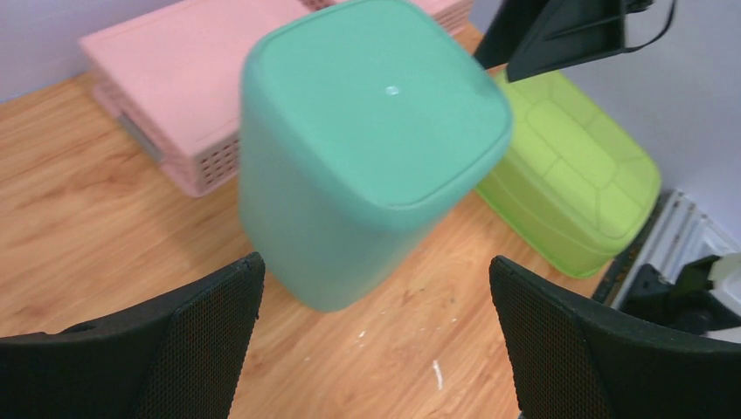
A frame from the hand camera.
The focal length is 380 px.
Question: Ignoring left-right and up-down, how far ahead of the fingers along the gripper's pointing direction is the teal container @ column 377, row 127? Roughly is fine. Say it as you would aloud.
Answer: Thirteen centimetres

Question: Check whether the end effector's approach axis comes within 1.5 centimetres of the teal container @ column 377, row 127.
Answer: No

